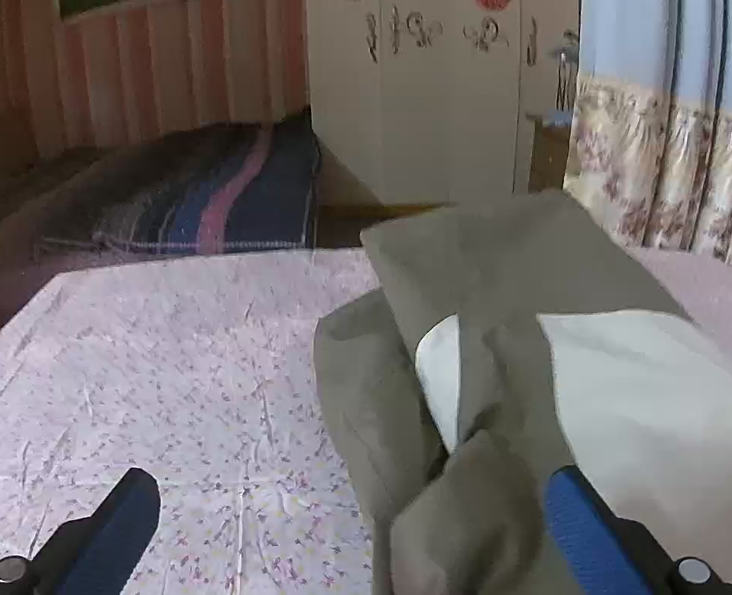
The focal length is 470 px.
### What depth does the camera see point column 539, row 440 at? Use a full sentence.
Seen from the camera, point column 539, row 440 lies at a depth of 0.205 m.

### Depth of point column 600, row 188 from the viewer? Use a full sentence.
In camera coordinates, point column 600, row 188 has a depth of 0.607 m.

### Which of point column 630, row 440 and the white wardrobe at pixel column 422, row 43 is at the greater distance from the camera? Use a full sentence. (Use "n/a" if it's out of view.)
Out of point column 630, row 440 and the white wardrobe at pixel column 422, row 43, the one further from the camera is the white wardrobe at pixel column 422, row 43.

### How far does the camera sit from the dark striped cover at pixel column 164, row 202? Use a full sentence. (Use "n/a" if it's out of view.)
The scene depth at the dark striped cover at pixel column 164, row 202 is 1.407 m.

